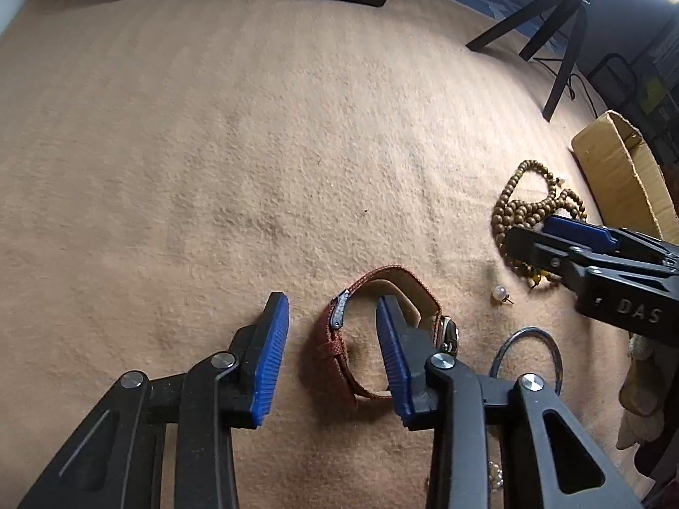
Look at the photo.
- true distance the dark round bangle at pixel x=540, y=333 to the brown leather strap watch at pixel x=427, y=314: 4 in
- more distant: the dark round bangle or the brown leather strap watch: the dark round bangle
